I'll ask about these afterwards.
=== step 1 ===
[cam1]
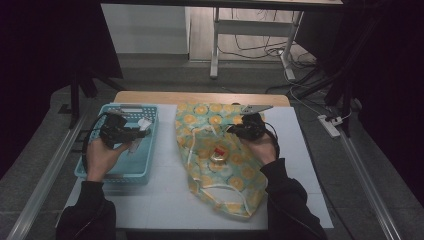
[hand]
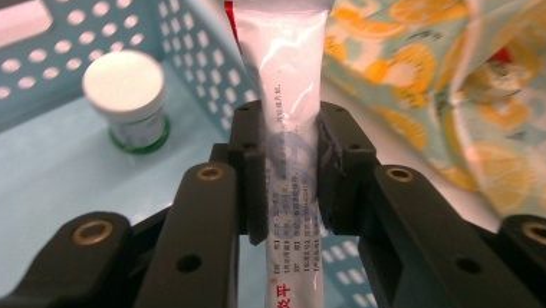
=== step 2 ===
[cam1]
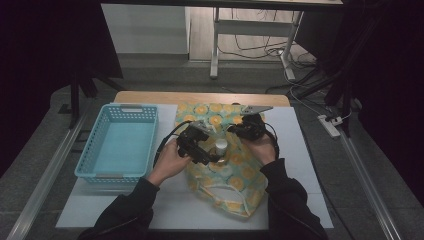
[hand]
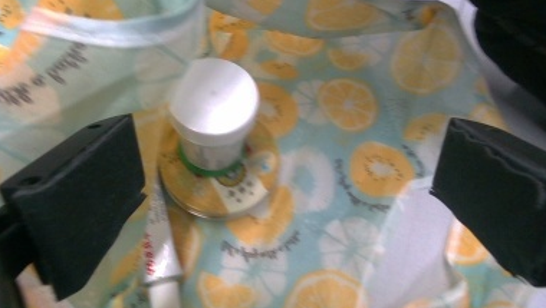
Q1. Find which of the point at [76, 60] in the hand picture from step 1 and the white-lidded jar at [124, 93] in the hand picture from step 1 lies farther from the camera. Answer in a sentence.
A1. The point at [76, 60] in the hand picture from step 1 sits farther back.

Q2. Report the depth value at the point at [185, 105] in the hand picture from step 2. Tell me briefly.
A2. Looks like 13.4 cm.

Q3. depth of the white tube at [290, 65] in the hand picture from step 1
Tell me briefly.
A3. Depth: 9.2 cm.

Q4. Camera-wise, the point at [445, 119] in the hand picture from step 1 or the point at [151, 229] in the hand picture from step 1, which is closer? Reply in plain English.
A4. Going with the point at [151, 229] in the hand picture from step 1.

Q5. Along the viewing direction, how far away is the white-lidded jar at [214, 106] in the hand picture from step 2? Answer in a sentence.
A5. The white-lidded jar at [214, 106] in the hand picture from step 2 sits about 13.6 cm away.

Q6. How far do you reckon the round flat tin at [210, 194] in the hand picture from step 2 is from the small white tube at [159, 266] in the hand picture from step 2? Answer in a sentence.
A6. My estimate is 4.5 cm.

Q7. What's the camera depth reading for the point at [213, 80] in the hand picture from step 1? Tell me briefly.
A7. 18.7 cm from the camera.

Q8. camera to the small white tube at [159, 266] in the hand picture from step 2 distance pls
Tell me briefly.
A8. Roughly 15.6 cm from the viewpoint.

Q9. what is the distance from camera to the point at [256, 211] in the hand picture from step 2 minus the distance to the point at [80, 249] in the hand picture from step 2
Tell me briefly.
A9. by 13.5 cm

